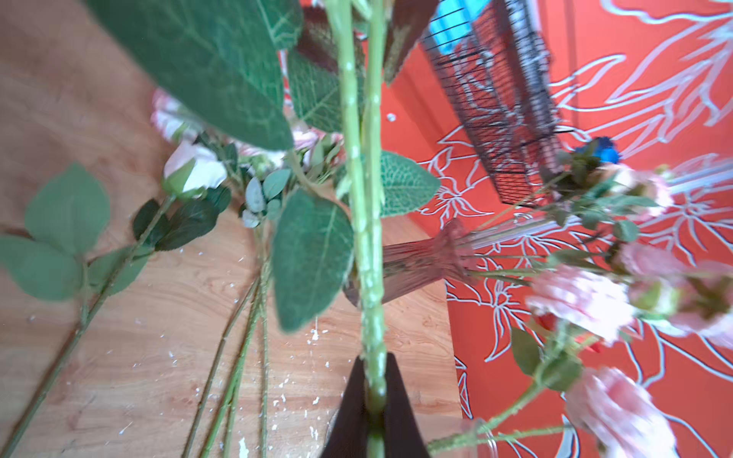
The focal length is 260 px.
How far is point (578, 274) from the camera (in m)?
0.232
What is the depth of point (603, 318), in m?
0.217
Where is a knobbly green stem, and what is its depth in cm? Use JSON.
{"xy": [82, 326], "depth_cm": 20.3}
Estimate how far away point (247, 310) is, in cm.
31.3
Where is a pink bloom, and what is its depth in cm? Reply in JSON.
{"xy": [609, 406], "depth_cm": 21.4}
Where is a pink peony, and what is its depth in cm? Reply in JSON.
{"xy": [576, 294], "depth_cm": 22.3}
